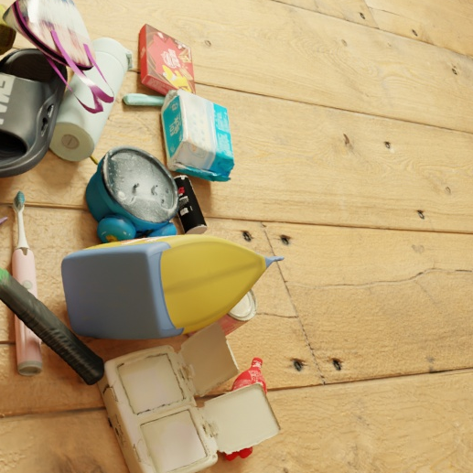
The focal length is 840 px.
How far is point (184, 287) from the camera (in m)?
0.893
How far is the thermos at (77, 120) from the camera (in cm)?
111.9
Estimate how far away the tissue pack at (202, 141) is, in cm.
120.1
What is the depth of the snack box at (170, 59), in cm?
128.0
